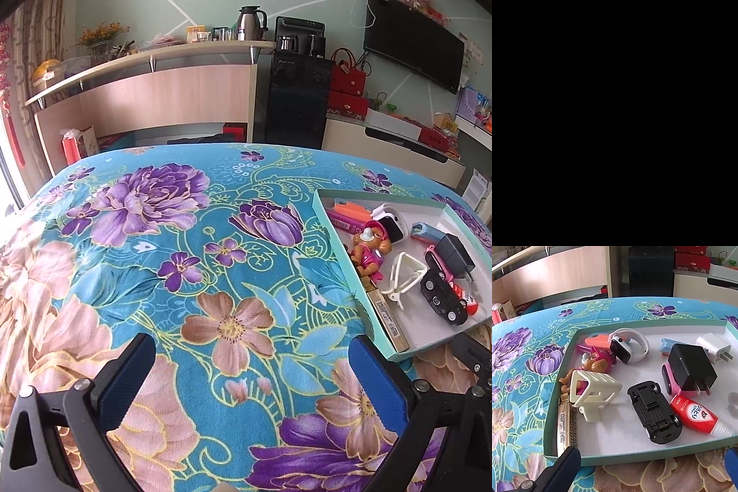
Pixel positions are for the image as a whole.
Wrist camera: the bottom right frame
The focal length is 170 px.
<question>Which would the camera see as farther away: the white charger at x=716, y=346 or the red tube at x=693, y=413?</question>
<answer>The white charger.</answer>
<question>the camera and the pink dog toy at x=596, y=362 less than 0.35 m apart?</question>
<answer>Yes.</answer>
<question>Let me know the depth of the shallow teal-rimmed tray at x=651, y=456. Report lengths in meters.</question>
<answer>0.135 m.</answer>
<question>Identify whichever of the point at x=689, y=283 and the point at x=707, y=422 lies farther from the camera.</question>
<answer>The point at x=689, y=283.</answer>
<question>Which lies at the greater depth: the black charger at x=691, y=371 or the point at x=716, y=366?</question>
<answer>The point at x=716, y=366.</answer>
